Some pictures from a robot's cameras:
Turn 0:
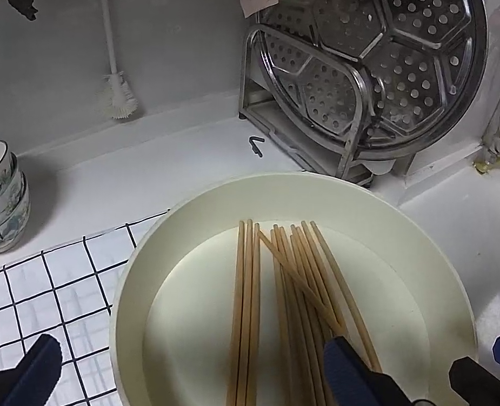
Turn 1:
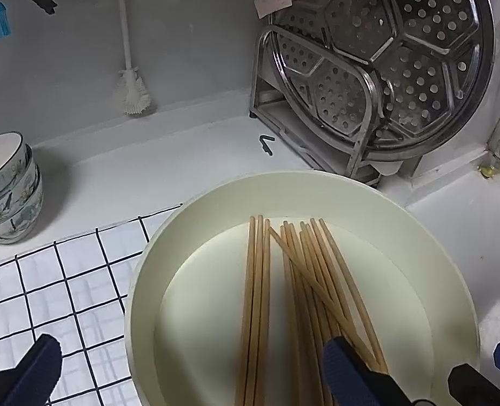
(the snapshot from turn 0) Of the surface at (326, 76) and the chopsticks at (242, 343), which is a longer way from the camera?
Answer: the surface at (326, 76)
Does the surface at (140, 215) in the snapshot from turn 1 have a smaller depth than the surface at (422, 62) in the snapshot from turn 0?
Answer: no
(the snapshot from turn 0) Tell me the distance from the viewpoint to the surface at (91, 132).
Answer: around 40.9 centimetres
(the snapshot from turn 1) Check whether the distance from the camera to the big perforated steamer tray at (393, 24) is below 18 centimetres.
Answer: no
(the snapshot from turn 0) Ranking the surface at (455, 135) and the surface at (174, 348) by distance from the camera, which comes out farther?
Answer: the surface at (455, 135)
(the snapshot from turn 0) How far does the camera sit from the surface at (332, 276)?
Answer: around 30.5 centimetres
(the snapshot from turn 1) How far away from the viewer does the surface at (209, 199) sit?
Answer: around 28.9 centimetres
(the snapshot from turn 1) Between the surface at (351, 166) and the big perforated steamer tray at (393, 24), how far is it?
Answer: around 17.3 centimetres
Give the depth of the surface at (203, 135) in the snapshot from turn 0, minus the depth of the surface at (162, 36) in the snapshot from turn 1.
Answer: 10.3 centimetres
